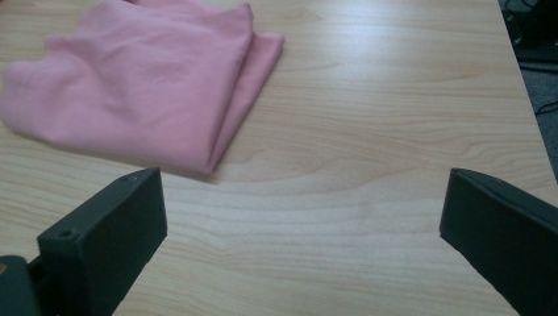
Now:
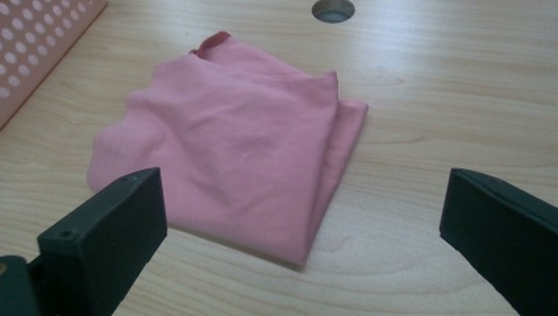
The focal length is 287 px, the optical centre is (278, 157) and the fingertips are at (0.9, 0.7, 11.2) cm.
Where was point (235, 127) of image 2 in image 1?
[148, 55]
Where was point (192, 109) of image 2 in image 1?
[107, 42]
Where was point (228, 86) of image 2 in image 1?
[144, 20]
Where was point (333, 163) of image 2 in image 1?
[246, 86]
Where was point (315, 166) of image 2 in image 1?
[223, 83]
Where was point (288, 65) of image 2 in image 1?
[211, 5]
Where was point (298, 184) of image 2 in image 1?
[205, 100]
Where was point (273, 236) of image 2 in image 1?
[178, 145]
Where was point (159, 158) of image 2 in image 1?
[77, 92]
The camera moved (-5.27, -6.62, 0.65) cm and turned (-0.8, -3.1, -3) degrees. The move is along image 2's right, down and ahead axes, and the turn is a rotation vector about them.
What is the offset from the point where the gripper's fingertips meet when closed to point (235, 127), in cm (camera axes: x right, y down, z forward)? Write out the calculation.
Same point in image 1: (148, 55)
Lens distortion: small
Corrected for the turn = (148, 55) rotated by (0.8, 3.1, 3) degrees = (171, 47)
Shift in y = 47 - 127 = -80 px
Pixels from centre = 47 - 157 = -110 px
Depth = (focal length * move down - pixels from centre * move ahead) / shift = (287 * (-6.62) - (-110) * 0.65) / (-80) = (-1899.94 - (-71.5)) / (-80) = -1828.44 / (-80) = 22.9 cm
Right of the camera = (x - centre x) * depth / focal length = (235 - 278) * 22.9 / 287 = -3.4 cm
Down from the camera = (y - centre y) * depth / focal length = (127 - 157) * 22.9 / 287 = -2.4 cm
From the fingertips = (right, down, depth) - fingertips = (-3.4, -2.4, 22.9) - (0.9, 0.7, 11.2) = (-4.3, -3.1, 11.7) cm
Between the fingers? no
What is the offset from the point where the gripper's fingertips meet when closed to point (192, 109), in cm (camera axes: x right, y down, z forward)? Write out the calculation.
Same point in image 1: (107, 42)
Lens distortion: small
Corrected for the turn = (107, 42) rotated by (0.8, 3.1, 3) degrees = (133, 33)
Shift in y = 33 - 109 = -76 px
Pixels from centre = 33 - 157 = -124 px
Depth = (focal length * move down - pixels from centre * move ahead) / shift = (287 * (-6.62) - (-124) * 0.65) / (-76) = (-1899.94 - (-80.6)) / (-76) = -1819.34 / (-76) = 23.9 cm
Right of the camera = (x - centre x) * depth / focal length = (192 - 278) * 23.9 / 287 = -7.2 cm
Down from the camera = (y - centre y) * depth / focal length = (109 - 157) * 23.9 / 287 = -4.0 cm
From the fingertips = (right, down, depth) - fingertips = (-7.2, -4.0, 23.9) - (0.9, 0.7, 11.2) = (-8.1, -4.7, 12.7) cm
Between the fingers? no
